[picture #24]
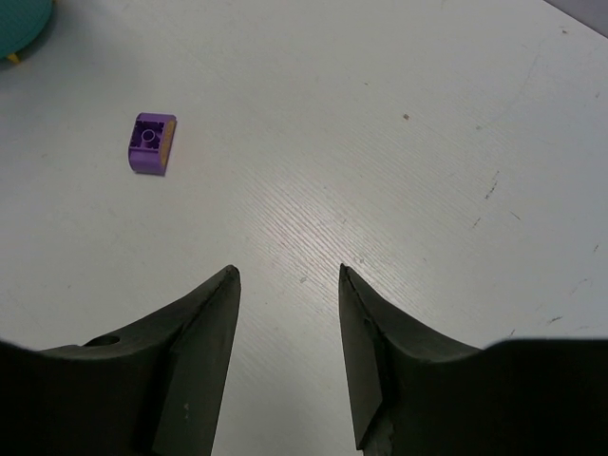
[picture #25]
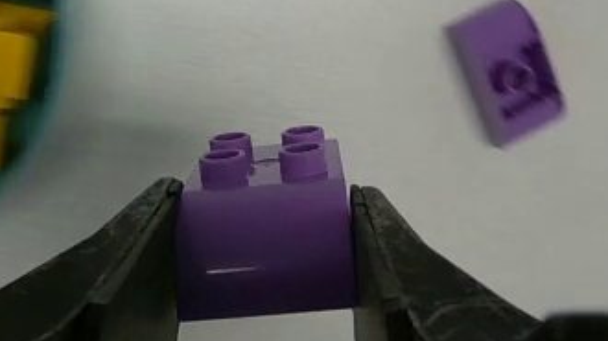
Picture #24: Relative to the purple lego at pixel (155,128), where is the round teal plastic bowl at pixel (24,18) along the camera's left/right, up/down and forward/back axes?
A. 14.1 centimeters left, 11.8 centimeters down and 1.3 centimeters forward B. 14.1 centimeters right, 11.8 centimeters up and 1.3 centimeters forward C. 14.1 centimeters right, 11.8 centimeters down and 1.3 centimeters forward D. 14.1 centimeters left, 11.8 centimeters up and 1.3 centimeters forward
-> D
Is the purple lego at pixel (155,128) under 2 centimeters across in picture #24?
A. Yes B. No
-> B
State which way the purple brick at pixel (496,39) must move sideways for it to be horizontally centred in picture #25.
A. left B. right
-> A
